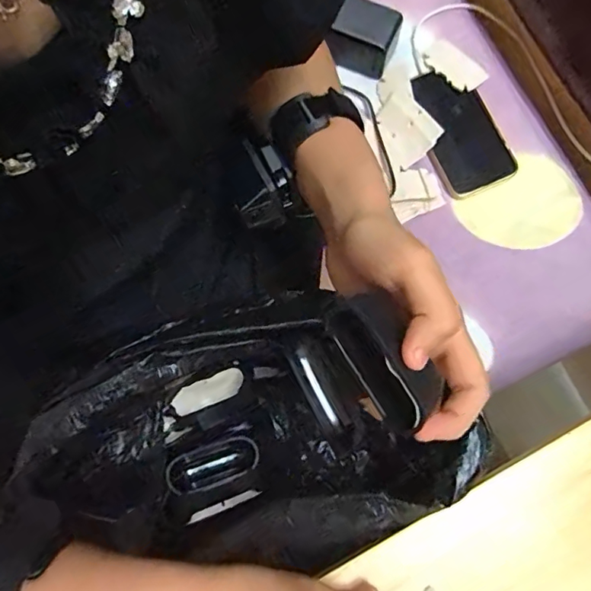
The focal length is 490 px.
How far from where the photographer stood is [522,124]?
51.6 centimetres

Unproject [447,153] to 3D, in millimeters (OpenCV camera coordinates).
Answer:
(163, -153, 527)

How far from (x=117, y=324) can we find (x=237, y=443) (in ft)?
0.417

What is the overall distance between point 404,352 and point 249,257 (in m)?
0.216

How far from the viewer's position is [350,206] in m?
0.263

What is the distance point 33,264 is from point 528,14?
52.0 cm

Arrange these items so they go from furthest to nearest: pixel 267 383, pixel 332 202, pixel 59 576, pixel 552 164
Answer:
pixel 552 164 → pixel 267 383 → pixel 332 202 → pixel 59 576

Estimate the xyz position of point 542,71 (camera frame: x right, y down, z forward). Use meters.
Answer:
(0.268, -0.244, 0.532)

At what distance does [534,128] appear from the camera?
51.5 centimetres

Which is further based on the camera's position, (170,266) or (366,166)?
(170,266)

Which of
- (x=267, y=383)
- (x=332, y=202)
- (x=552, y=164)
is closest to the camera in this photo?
(x=332, y=202)

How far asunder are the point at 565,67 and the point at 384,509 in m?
0.456

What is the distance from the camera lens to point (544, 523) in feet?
1.122

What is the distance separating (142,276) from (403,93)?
0.347 metres

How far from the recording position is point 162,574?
0.722ft

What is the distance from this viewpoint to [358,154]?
11.59 inches

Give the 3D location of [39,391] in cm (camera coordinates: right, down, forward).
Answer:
(-17.9, 6.7, 34.2)

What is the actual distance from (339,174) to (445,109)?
30.8cm

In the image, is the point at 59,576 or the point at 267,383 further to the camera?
the point at 267,383

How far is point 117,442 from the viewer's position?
0.353 m

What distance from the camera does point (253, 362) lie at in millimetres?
372

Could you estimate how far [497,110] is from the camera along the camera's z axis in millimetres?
523

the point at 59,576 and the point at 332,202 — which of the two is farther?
the point at 332,202
